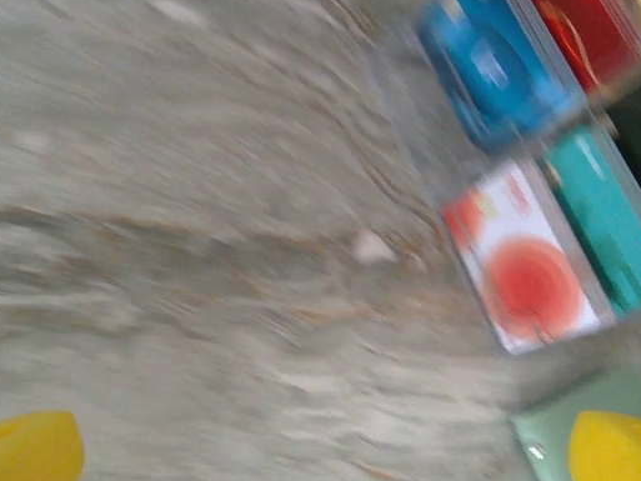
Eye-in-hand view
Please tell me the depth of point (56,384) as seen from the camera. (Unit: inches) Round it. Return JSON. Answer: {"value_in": 8}
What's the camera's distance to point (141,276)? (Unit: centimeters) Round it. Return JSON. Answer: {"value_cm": 23}
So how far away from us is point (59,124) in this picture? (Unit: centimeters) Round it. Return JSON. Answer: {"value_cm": 25}
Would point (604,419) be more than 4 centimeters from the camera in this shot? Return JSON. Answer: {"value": true}
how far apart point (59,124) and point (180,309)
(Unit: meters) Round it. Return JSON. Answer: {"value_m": 0.11}
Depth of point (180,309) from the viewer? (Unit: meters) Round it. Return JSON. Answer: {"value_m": 0.23}
